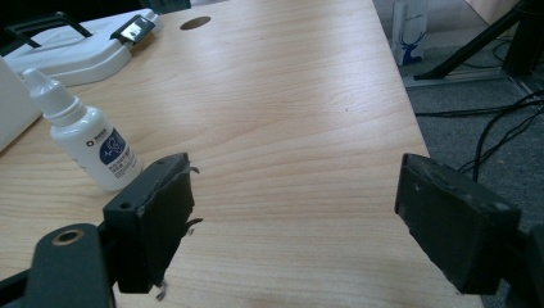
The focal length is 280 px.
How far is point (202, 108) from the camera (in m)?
0.239
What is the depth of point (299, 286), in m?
0.118
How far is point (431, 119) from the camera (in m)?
1.015
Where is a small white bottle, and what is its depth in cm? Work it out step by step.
Pixel: (85, 135)
Opposite edges: (60, 144), (96, 108)
Size in pixels = sqrt((96 - 60)**2 + (144 - 108)**2) = 51 px
Actual size ~ 2.8 cm
Distance = focal length * actual size / size in pixels = 280 * 2.8 / 51 = 15.4 cm
